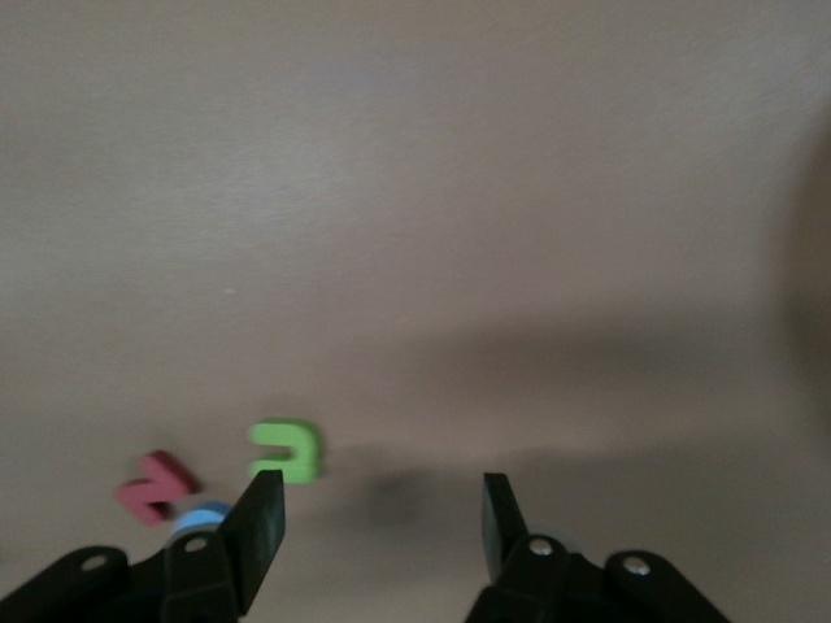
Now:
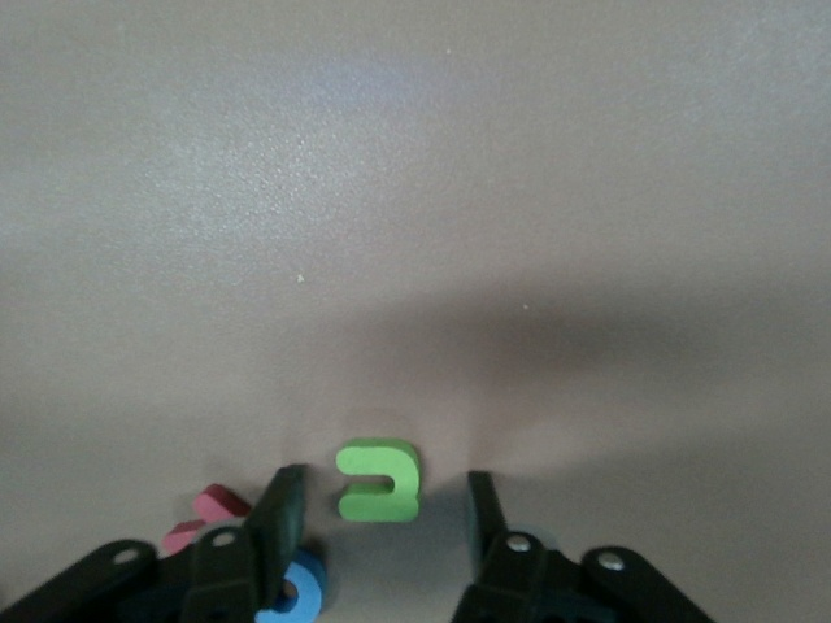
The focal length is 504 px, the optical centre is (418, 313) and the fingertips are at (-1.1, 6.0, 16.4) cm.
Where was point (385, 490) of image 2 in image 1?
[289, 458]
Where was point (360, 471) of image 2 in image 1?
[267, 442]
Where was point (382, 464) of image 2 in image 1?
[286, 437]
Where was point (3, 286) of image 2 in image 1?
out of view
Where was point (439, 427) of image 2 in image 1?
[339, 410]
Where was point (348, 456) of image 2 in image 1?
[258, 430]
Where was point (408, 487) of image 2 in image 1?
[308, 456]
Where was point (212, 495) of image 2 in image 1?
[153, 456]
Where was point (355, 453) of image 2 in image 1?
[264, 428]
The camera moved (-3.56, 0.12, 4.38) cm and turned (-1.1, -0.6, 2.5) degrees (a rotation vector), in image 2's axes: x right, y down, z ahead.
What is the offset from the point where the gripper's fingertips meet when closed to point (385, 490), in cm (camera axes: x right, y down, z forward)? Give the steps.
Match in image 1: (289, 458)
Lens distortion: small
Without the rotation = (289, 458) rotated by (1.1, 0.6, -2.5) degrees = (301, 453)
Shift in x = 301 - 385 = -84 px
Pixels from centre = 301 - 418 = -117 px
Depth = (focal length * move right - pixels from centre * move ahead) / shift = (504 * (-3.56) - (-117) * 4.38) / (-84) = (-1794.24 - (-512.46)) / (-84) = -1281.78 / (-84) = 15.3 cm
Right of the camera = (x - centre x) * depth / focal length = (385 - 418) * 15.3 / 504 = -1.0 cm
Down from the camera = (y - centre y) * depth / focal length = (490 - 313) * 15.3 / 504 = 5.4 cm
Offset = (right, down, depth) - fingertips = (-1.0, 5.4, 15.3) - (-1.1, 6.0, 16.4) = (0.1, -0.6, -1.1) cm
Would closing now pinch that exact spot? yes
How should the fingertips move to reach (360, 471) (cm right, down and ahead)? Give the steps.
Match in image 1: (267, 442)
Lens distortion: small
Without the rotation = (267, 442) rotated by (1.1, 0.6, -2.5) degrees = (279, 438)
Shift in x = 279 - 360 = -81 px
Pixels from centre = 279 - 418 = -139 px
Depth = (focal length * move right - pixels from centre * move ahead) / shift = (504 * (-3.56) - (-139) * 4.38) / (-81) = (-1794.24 - (-608.82)) / (-81) = -1185.42 / (-81) = 14.6 cm
Right of the camera = (x - centre x) * depth / focal length = (360 - 418) * 14.6 / 504 = -1.7 cm
Down from the camera = (y - centre y) * depth / focal length = (471 - 313) * 14.6 / 504 = 4.6 cm
Offset = (right, down, depth) - fingertips = (-1.7, 4.6, 14.6) - (-1.1, 6.0, 16.4) = (-0.6, -1.4, -1.8) cm
Would closing now pinch that exact spot? maybe
